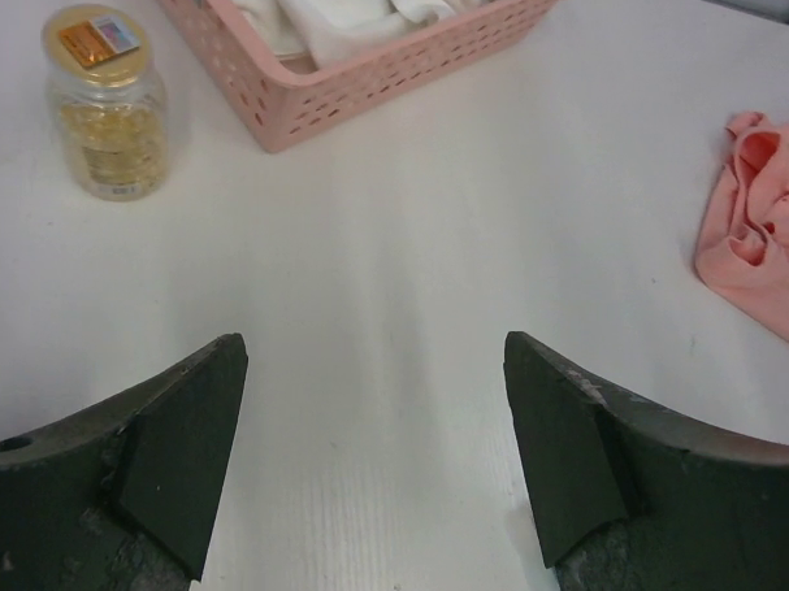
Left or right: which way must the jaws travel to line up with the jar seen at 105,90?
left
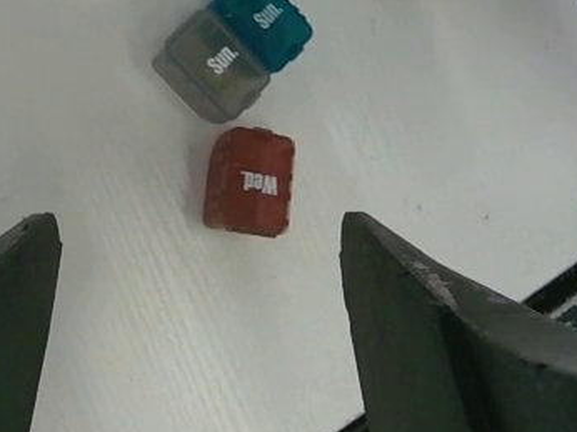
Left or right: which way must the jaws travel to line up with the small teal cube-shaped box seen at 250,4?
right
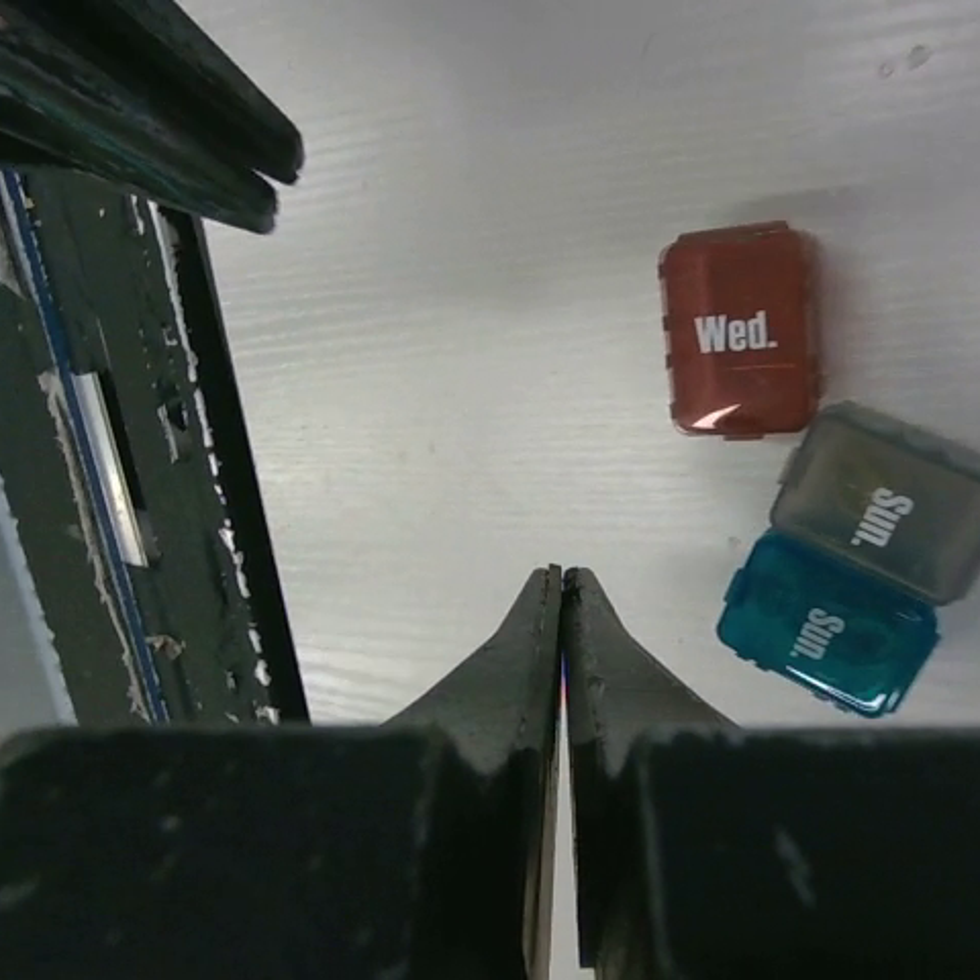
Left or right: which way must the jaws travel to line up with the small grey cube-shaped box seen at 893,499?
right
